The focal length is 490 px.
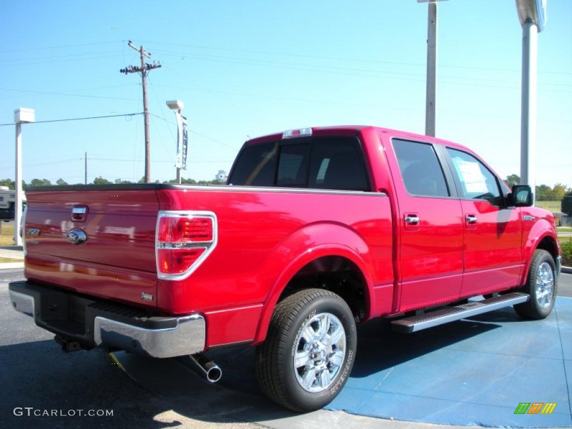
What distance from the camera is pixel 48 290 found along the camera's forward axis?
11.5 feet

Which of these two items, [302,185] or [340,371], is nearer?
[340,371]

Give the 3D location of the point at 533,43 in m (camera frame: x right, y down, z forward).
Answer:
(5.42, -3.73, 10.74)

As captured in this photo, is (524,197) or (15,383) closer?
(15,383)

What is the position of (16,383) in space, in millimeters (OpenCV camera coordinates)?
(-2179, 1366, 3969)

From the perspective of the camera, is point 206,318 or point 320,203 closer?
point 206,318

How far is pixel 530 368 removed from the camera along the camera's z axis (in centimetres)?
435

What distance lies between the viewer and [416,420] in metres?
3.37

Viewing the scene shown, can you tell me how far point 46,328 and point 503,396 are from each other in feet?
11.2

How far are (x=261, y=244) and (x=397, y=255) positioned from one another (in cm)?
144

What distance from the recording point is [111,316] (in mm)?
2854

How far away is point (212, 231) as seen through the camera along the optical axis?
2766 millimetres

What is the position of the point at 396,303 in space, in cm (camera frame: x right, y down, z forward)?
(90, 72, 402)

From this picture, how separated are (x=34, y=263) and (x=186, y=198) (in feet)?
6.18

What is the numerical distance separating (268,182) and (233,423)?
93.9 inches

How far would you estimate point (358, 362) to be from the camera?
460cm

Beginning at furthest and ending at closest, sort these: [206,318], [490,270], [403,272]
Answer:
[490,270], [403,272], [206,318]

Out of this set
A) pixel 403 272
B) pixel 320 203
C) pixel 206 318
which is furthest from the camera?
pixel 403 272

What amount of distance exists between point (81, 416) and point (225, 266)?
162cm

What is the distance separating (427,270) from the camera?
4242 mm

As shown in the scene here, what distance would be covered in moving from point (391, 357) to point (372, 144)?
2079 millimetres

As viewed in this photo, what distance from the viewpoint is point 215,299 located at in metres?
2.81

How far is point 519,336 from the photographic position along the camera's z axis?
5.38m
